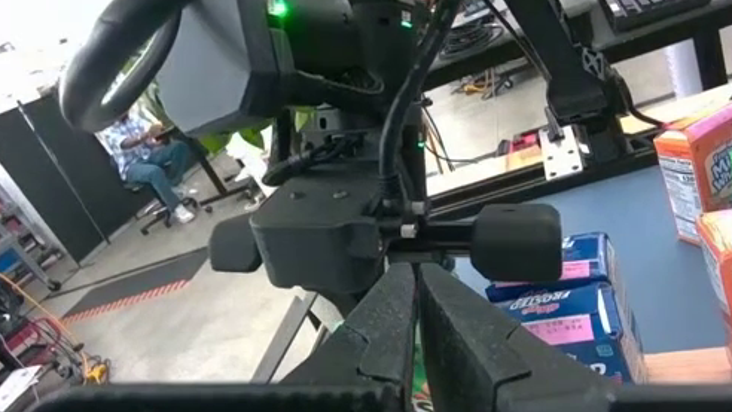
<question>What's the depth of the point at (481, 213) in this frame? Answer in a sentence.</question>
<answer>The depth is 9.2 inches.</answer>
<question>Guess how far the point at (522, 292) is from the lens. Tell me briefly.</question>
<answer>About 10.8 inches from the camera.</answer>
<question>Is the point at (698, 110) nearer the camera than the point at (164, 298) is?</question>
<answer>yep</answer>
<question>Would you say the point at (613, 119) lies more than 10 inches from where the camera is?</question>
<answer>yep</answer>
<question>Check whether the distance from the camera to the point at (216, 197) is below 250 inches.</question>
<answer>yep</answer>
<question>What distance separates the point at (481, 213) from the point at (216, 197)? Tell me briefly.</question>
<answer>Approximately 184.0 inches.</answer>
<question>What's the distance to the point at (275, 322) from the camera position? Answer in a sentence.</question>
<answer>I'd estimate 96.9 inches.</answer>
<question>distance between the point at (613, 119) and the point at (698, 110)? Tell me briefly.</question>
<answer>Somewhere around 5.9 inches.</answer>
